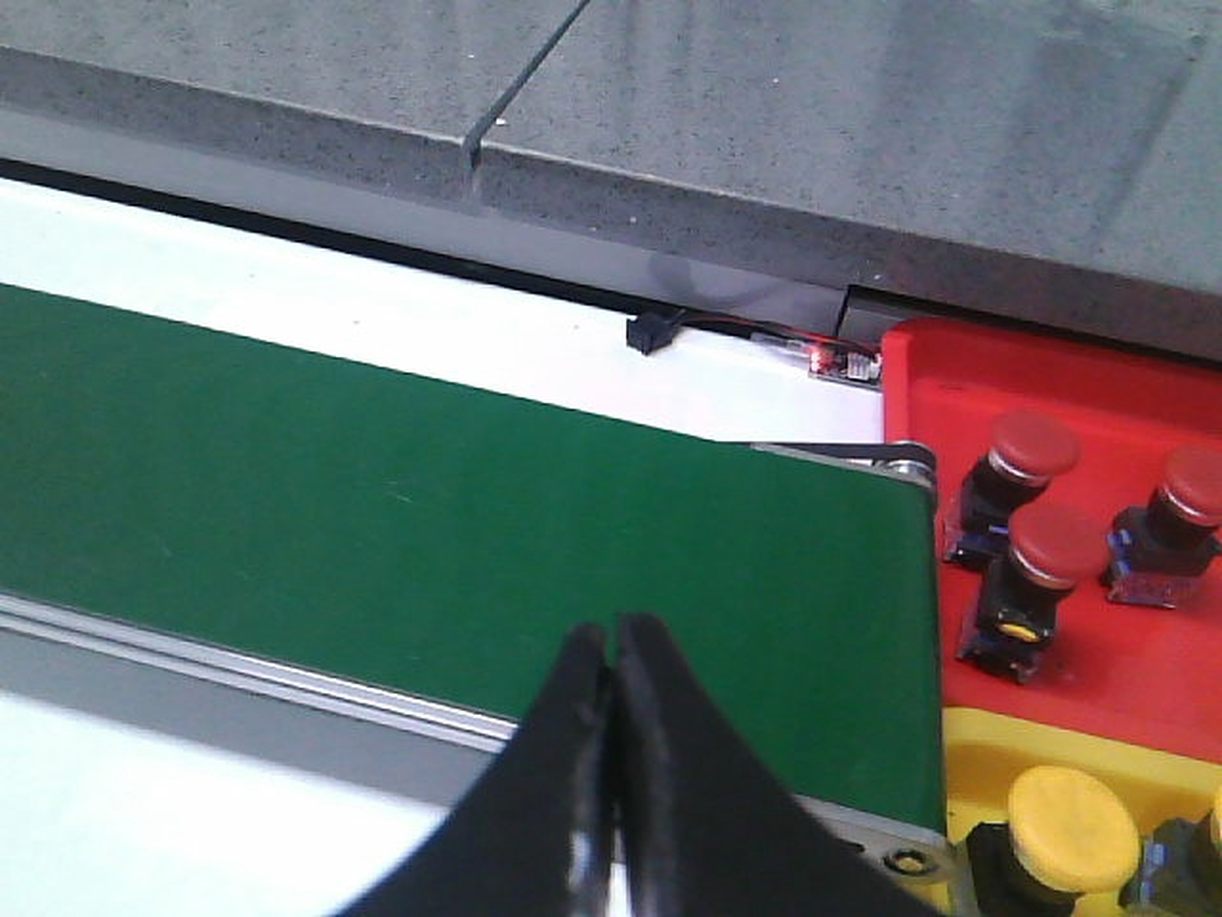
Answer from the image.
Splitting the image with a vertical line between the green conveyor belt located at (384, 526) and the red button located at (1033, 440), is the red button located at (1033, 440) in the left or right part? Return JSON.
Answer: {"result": "right"}
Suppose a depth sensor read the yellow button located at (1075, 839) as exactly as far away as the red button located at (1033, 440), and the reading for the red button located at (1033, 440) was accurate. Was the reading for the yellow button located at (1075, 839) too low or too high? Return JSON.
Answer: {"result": "too high"}
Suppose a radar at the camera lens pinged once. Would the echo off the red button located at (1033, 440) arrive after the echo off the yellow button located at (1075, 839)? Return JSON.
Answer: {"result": "yes"}
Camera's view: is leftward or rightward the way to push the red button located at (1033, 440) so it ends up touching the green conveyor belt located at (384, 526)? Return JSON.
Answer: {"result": "leftward"}
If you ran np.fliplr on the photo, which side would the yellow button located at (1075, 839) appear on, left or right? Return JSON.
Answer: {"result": "left"}
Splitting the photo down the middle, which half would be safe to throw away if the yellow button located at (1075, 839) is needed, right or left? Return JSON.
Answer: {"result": "left"}
